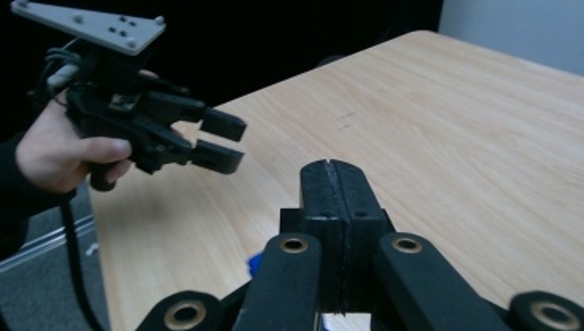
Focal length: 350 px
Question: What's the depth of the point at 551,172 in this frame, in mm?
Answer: About 321 millimetres.

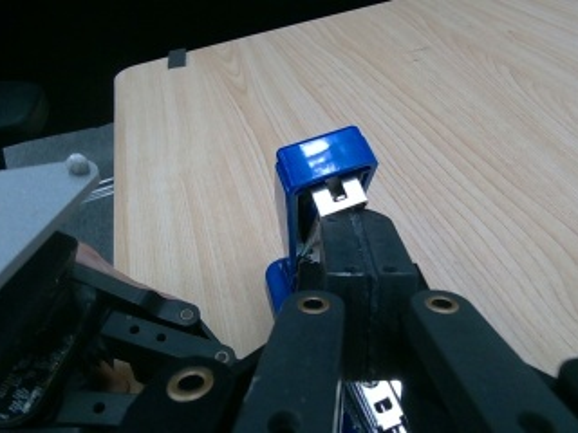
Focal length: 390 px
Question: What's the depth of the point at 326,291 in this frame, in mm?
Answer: About 80 millimetres.

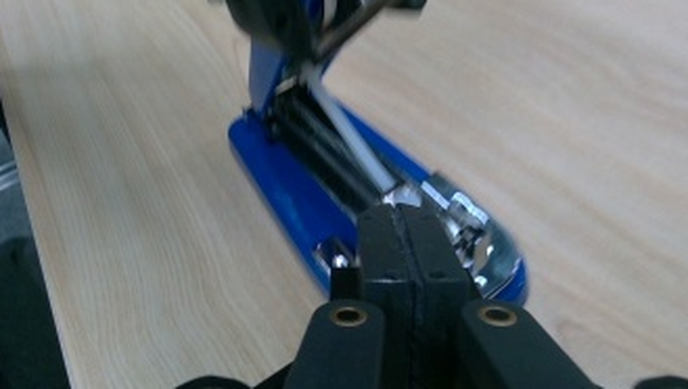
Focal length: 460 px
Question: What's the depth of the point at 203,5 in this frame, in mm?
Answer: About 304 millimetres.

